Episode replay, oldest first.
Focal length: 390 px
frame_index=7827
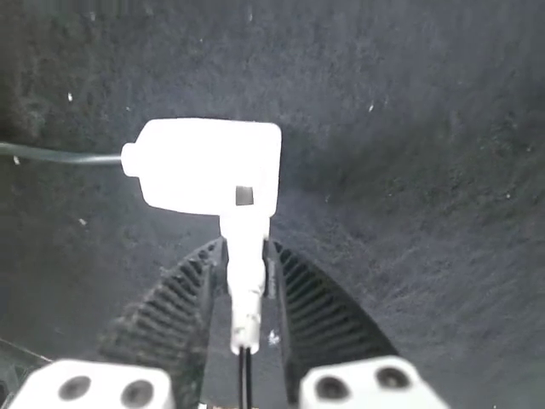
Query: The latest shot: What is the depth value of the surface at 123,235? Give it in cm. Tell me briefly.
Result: Roughly 17.5 cm.
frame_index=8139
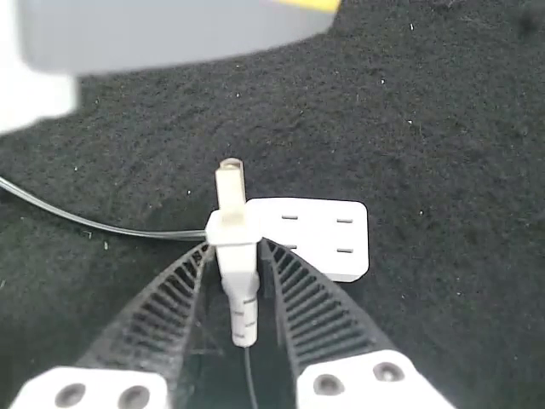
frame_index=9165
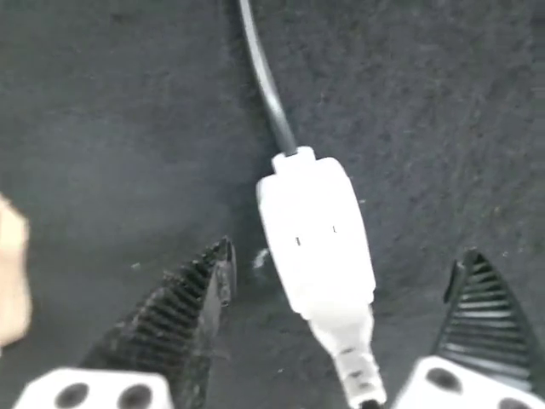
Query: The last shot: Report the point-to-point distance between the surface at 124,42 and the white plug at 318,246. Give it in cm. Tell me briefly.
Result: Looks like 8.1 cm.
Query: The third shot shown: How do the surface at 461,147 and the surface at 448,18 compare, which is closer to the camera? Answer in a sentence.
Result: It's the surface at 448,18.
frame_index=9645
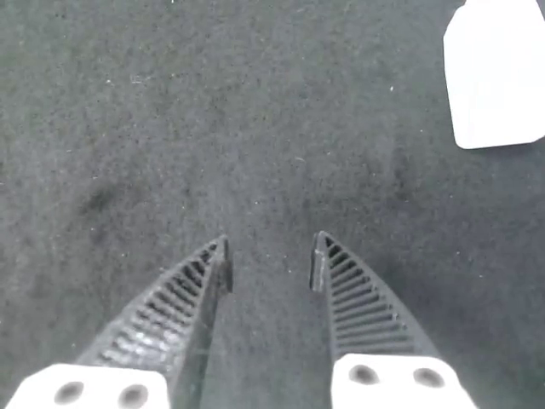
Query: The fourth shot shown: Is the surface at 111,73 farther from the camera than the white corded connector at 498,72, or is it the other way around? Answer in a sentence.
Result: The surface at 111,73 is the more distant one.
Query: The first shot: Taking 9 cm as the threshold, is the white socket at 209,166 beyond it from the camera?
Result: yes
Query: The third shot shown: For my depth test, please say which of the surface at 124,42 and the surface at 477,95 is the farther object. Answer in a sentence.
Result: I think the surface at 477,95.
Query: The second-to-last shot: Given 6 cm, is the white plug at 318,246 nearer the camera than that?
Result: no
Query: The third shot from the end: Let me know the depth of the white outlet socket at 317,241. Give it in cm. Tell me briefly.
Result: Roughly 14.7 cm.
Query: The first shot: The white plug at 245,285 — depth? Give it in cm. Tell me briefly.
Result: 12.2 cm.
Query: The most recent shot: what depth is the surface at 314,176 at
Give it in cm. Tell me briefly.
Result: Depth: 15.0 cm.
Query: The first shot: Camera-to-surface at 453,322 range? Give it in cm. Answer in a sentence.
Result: That's 19.0 cm.
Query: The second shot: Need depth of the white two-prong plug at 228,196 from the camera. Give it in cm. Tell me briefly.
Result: Around 11.5 cm.
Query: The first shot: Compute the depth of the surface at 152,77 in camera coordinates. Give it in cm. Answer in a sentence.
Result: The depth is 13.0 cm.
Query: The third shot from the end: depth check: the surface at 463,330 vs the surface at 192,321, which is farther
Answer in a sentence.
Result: I'd go with the surface at 463,330.
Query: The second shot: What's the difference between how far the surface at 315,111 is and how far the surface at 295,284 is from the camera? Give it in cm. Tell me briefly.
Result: 8.2 cm behind.
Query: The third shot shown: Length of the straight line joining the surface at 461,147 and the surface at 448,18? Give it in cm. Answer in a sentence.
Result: The distance is about 4.4 cm.
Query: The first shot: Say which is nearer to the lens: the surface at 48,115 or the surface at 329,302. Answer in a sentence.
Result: The closer one is the surface at 329,302.
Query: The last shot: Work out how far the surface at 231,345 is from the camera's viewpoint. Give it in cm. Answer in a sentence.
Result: That's 14.7 cm.
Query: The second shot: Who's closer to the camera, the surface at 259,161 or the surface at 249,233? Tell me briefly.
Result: The surface at 249,233, by the look of it.
